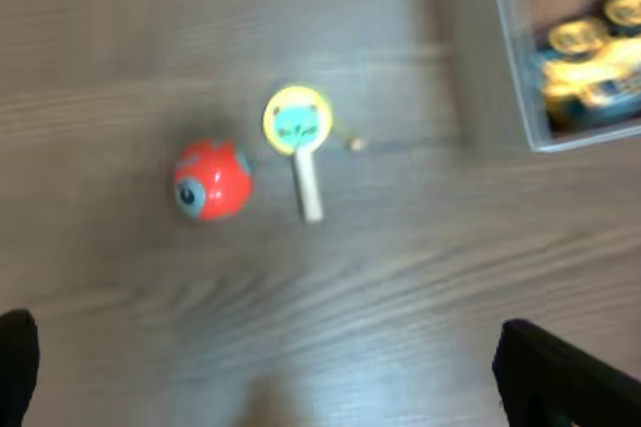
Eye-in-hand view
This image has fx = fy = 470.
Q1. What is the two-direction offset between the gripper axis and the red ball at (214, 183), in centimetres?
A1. Move 3.7 cm left and 7.6 cm down.

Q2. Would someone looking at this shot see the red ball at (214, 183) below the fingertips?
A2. No.

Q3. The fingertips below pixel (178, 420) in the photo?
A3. No.

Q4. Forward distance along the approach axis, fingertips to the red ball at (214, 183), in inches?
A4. Something like 8.2 in.

